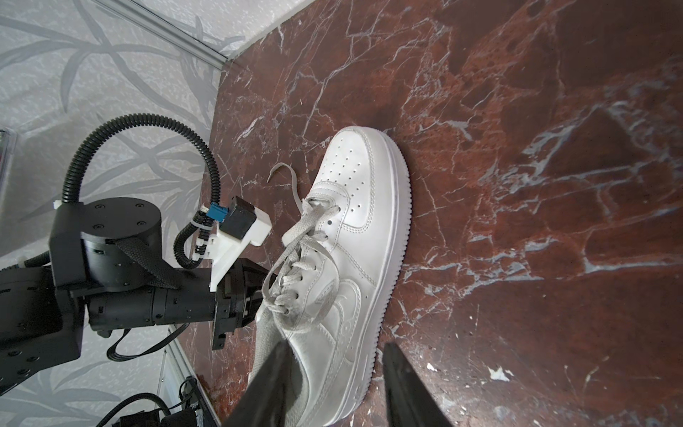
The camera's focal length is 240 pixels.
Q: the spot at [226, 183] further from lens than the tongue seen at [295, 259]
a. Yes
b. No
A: a
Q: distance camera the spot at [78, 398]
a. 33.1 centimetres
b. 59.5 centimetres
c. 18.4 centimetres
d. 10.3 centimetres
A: b
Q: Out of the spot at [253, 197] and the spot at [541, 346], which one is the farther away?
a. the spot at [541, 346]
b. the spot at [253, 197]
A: b
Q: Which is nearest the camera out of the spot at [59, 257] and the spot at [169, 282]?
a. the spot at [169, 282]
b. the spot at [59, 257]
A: b
